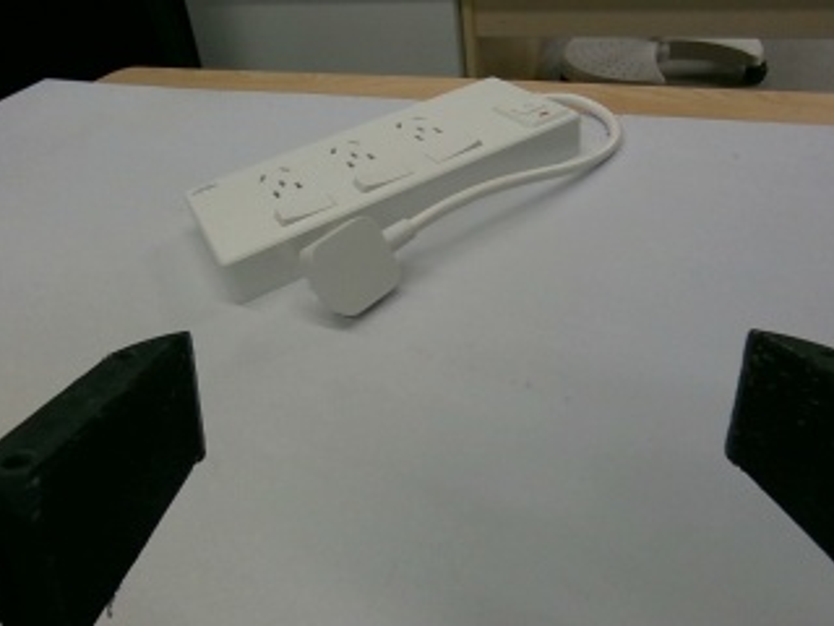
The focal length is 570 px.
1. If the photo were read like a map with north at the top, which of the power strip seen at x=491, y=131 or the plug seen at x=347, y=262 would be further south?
the plug
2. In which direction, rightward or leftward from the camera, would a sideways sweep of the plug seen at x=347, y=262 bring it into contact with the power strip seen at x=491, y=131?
rightward
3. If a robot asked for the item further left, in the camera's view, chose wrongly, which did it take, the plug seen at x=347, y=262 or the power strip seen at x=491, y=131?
the power strip
